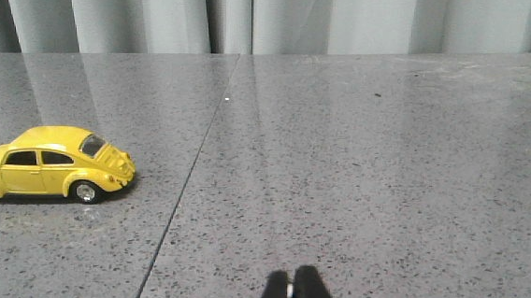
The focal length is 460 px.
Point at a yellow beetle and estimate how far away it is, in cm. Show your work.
Location: (64, 161)
Endpoints: (62, 194), (66, 126)
Span in pixels = √((66 - 62)² + (194 - 126)²) = 68 px
Physical span ≈ 4.7 cm
Distance = focal length · physical span / span in pixels = 460 · 4.7 / 68 = 31.8 cm
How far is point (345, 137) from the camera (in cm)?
39.7
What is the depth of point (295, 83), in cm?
54.4
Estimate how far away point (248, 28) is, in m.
0.66
